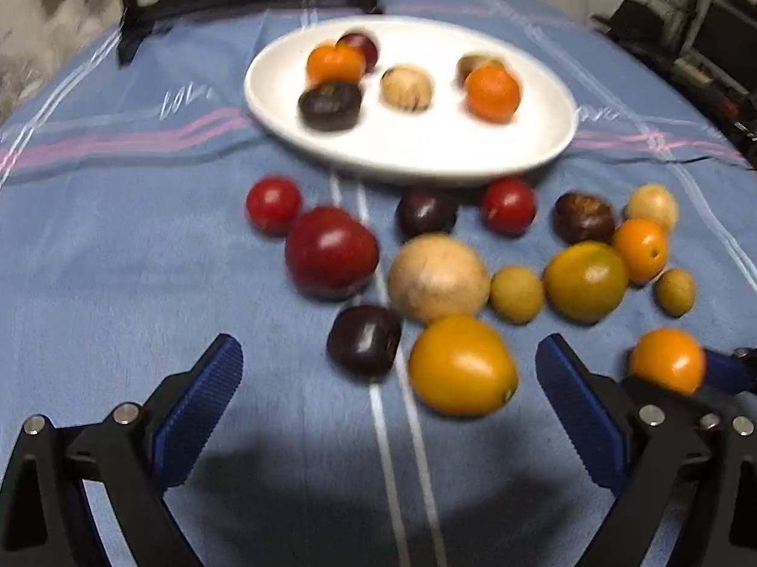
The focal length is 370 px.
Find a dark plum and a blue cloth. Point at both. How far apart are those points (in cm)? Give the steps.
Dark plum: at (365, 339), depth ≈ 13.5 cm
Blue cloth: at (84, 283), depth ≈ 15.3 cm
Gap across the image ≈ 15.8 cm
Depth gap = 15.3 - 13.5 = 1.8 cm
Total distance = √(gap across the image² + depth gap²) = √(15.8² + 1.8²) = 15.9 cm
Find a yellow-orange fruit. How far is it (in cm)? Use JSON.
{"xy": [462, 365], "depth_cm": 11.9}
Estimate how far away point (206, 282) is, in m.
0.166
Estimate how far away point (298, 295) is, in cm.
16.8
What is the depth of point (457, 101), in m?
0.293
